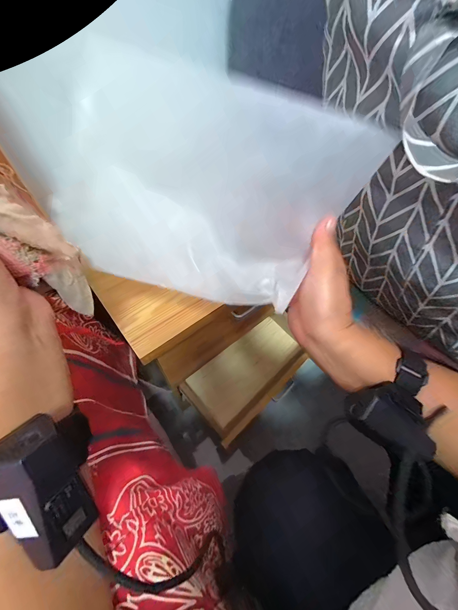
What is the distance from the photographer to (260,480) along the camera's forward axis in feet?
1.18

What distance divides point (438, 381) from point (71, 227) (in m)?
0.37

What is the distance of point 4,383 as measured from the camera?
14.2cm

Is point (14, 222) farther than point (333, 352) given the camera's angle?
No

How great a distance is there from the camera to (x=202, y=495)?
28.5cm

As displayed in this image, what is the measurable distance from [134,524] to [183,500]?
51mm

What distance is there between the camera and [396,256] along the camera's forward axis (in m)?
0.31

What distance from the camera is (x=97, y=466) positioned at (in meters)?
0.23

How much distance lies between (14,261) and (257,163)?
0.20 meters

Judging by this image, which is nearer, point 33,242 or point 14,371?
point 14,371

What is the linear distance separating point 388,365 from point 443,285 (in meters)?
0.13

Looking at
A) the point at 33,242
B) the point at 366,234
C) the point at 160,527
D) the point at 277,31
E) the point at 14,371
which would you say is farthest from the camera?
the point at 277,31

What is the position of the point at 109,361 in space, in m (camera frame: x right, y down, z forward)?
(-0.170, 0.081, 0.372)

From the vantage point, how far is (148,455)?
29.6 centimetres

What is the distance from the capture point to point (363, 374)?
23.9 cm

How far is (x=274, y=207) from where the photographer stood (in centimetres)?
24.5

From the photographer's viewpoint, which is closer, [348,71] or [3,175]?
[3,175]

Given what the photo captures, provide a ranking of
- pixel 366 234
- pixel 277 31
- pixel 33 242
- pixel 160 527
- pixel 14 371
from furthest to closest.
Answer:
1. pixel 277 31
2. pixel 366 234
3. pixel 160 527
4. pixel 33 242
5. pixel 14 371

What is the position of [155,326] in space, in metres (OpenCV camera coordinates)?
(-0.101, 0.030, 0.357)

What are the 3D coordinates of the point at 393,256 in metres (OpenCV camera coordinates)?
(0.198, -0.059, 0.315)

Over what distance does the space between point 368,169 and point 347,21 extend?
0.12 metres

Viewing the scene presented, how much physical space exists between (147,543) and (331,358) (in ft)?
0.73

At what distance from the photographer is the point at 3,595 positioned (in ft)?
0.47
